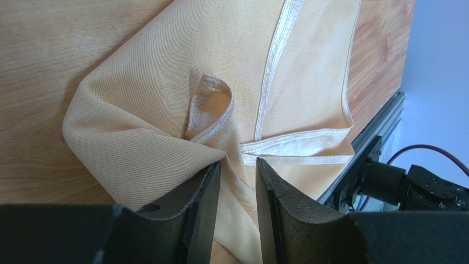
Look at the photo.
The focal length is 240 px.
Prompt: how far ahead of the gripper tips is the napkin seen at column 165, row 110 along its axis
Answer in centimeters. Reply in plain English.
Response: The napkin seen at column 165, row 110 is 0.7 cm ahead.

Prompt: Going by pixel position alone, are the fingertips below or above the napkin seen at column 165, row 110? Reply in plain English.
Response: In the 2D image, the fingertips are below the napkin seen at column 165, row 110.

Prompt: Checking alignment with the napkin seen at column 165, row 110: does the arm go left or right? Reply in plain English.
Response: From what I can see, left.

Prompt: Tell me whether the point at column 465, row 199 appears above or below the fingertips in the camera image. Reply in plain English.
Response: In the camera image, the point at column 465, row 199 is below the fingertips.

